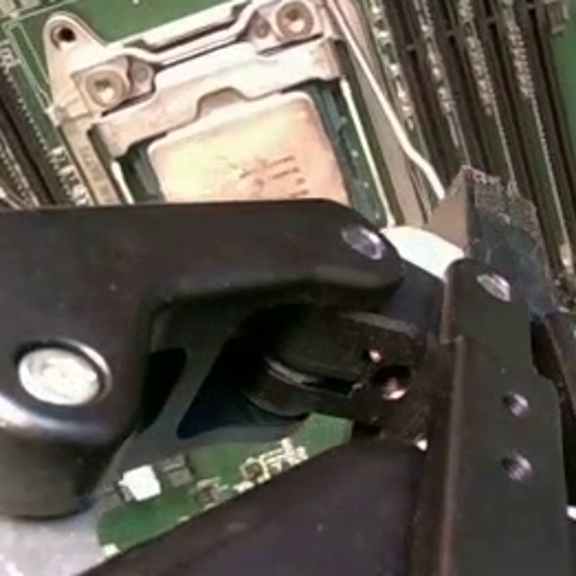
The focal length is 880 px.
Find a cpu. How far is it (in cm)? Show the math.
Pixel: (236, 150)
Edges: (150, 146), (333, 146)
Apparent size = 333 - 150 = 183 px
True size ≈ 4.4 cm
Depth = focal length × true size / apparent size = 880 × 4.4 / 183 = 21.2 cm
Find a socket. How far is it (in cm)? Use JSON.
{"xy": [95, 78], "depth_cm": 20.3}
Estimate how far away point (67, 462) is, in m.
0.072
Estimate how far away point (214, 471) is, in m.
0.264
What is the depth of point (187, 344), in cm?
9.7
